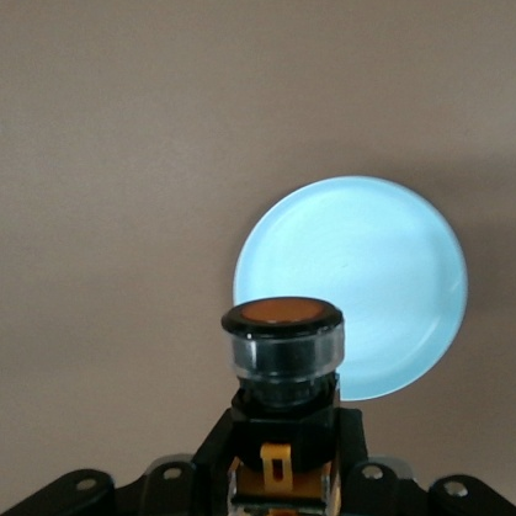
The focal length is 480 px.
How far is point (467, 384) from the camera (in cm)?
42.2
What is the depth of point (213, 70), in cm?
36.4
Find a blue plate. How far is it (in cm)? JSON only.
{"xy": [357, 241], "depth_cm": 38.8}
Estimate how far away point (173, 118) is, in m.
0.371
